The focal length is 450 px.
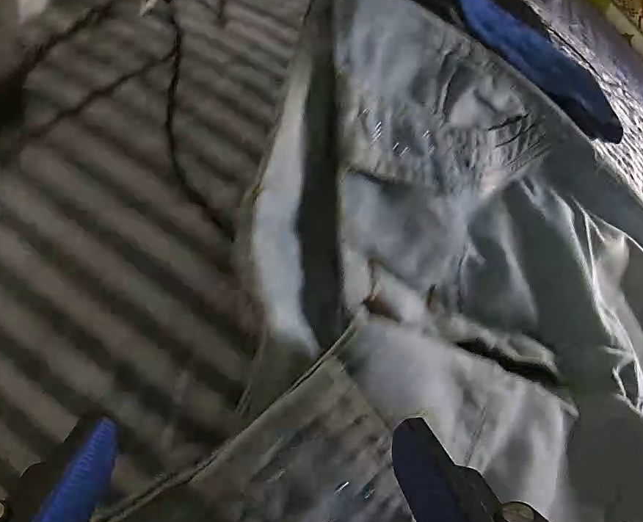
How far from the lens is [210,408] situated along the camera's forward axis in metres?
0.176

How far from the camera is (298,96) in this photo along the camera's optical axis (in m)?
0.223

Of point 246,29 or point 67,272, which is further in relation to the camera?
point 246,29

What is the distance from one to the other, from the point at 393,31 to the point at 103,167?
0.196 m

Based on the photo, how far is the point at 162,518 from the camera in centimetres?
13.9

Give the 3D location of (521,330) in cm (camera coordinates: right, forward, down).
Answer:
(11.8, 24.4, 3.8)

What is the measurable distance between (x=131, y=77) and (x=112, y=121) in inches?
1.50

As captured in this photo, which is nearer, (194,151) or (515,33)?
(194,151)

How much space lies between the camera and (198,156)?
228 millimetres

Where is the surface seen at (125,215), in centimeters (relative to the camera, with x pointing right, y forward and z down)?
(-9.1, 19.8, -2.3)

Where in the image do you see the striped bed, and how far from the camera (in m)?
(47, 252), 0.176 m

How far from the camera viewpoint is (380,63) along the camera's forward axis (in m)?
0.257

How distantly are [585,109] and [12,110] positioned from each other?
443mm

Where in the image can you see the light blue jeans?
(436,207)

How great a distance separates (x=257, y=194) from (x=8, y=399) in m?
0.136

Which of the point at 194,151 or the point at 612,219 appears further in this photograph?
the point at 612,219

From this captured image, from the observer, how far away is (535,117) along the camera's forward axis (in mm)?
321

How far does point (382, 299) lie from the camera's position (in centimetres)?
21.5

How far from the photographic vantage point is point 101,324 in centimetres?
17.3
